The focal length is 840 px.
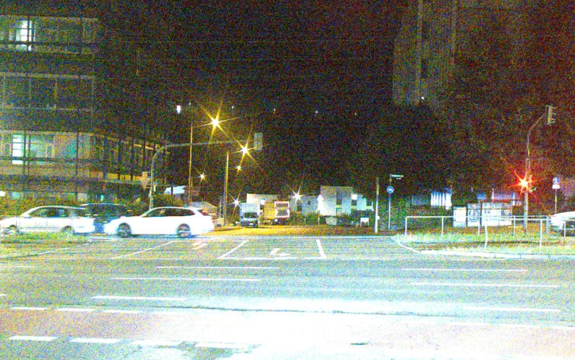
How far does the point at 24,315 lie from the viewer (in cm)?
1160

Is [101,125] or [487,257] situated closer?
[487,257]

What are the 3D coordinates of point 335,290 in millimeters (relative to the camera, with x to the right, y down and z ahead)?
(890, 1927, 15338)

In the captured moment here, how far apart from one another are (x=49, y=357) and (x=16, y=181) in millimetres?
55111

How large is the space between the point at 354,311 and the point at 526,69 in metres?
46.9

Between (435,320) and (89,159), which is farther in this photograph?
(89,159)

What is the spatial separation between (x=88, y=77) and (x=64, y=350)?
176 ft

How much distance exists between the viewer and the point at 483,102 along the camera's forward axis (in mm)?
52960

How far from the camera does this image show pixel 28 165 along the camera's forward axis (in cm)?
6101

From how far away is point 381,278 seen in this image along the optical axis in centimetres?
1776

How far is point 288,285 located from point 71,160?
46.5 metres

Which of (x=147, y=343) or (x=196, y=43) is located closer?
(x=147, y=343)

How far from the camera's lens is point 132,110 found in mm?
70061

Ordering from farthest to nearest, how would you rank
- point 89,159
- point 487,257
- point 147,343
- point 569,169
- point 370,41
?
point 89,159
point 569,169
point 370,41
point 487,257
point 147,343

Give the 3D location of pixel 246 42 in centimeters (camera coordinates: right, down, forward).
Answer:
(-133, -434, 2822)

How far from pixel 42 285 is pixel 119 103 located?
170 ft

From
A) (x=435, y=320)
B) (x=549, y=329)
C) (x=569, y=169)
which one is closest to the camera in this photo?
(x=549, y=329)

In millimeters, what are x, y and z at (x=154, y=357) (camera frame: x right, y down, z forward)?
(-1325, 1695, 8581)

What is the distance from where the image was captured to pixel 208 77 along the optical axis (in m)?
28.1

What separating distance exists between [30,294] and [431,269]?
9484 mm

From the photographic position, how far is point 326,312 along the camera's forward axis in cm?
1235

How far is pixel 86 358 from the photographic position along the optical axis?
848 centimetres

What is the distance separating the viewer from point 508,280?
17212 mm
